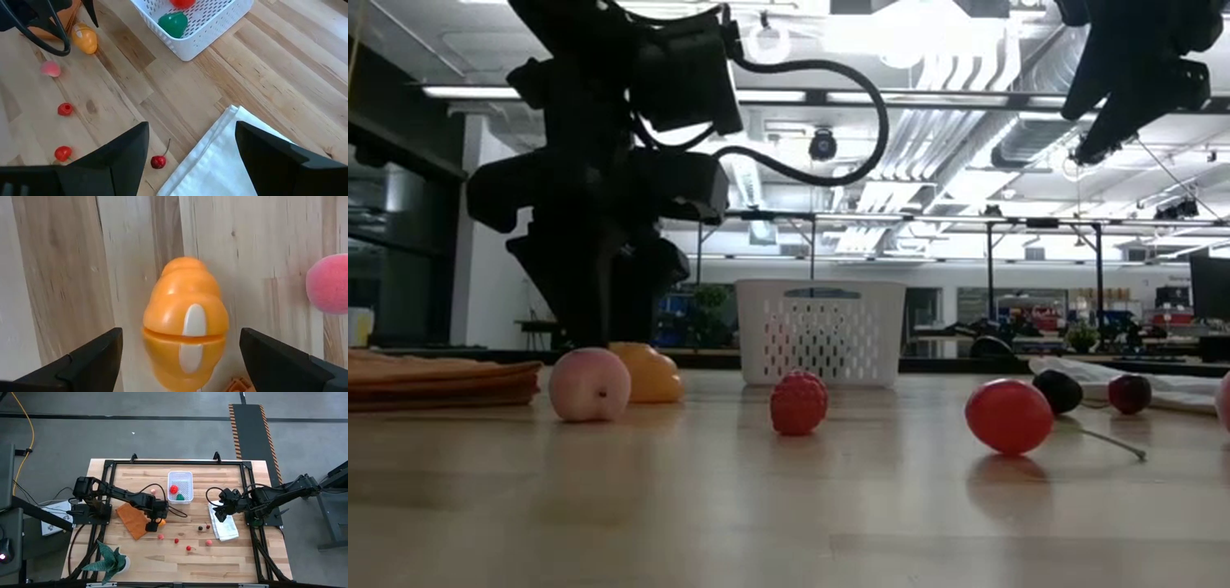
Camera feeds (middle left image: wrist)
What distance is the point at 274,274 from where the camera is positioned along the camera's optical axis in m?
0.133

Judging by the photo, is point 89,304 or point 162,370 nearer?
point 162,370

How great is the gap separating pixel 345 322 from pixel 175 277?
12.3 centimetres

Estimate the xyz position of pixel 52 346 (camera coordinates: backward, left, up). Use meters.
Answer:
(-0.117, 0.069, -0.030)

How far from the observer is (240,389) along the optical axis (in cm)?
12.6

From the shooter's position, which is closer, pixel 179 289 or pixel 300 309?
pixel 179 289

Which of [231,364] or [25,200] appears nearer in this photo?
[25,200]

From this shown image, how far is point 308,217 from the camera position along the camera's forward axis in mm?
134

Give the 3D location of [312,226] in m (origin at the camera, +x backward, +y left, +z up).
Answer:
(-0.135, -0.085, 0.041)

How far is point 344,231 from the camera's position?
5.43 inches

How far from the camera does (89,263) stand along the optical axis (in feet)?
0.384

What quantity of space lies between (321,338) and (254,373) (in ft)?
0.259

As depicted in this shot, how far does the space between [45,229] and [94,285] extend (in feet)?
0.128

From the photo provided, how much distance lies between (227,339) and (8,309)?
0.127 m

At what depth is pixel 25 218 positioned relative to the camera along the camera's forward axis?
0.111m

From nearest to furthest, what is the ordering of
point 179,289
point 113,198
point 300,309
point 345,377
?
point 345,377
point 179,289
point 113,198
point 300,309

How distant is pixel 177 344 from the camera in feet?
0.291

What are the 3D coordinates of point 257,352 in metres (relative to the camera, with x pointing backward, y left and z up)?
(-0.090, -0.035, -0.025)

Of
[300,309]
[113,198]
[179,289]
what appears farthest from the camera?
[300,309]

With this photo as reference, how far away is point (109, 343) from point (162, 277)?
4.1 centimetres

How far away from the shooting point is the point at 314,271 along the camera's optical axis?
12.3 centimetres

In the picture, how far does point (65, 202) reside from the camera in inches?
4.46

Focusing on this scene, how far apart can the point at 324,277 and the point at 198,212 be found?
78 millimetres
